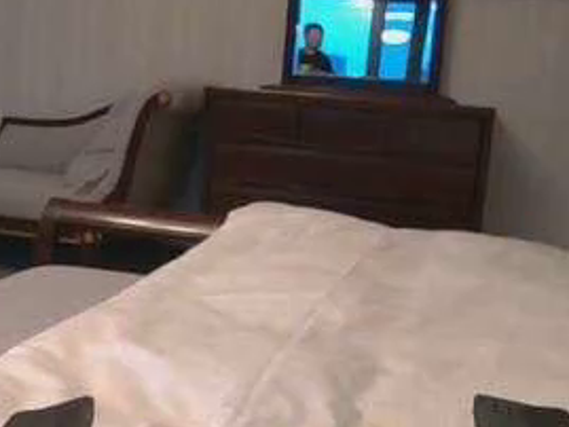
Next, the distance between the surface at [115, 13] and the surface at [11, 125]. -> about 28.5 inches
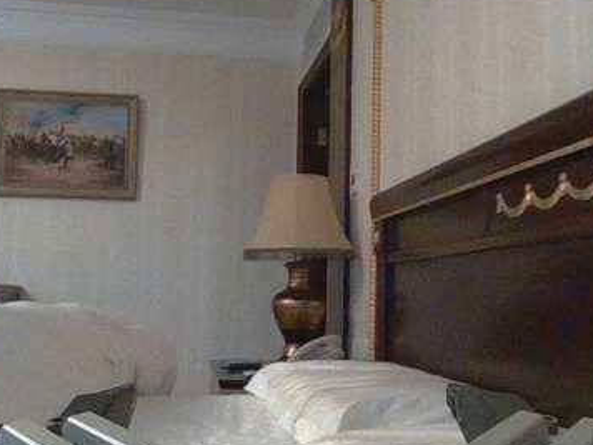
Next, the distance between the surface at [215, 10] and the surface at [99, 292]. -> about 66.7 inches
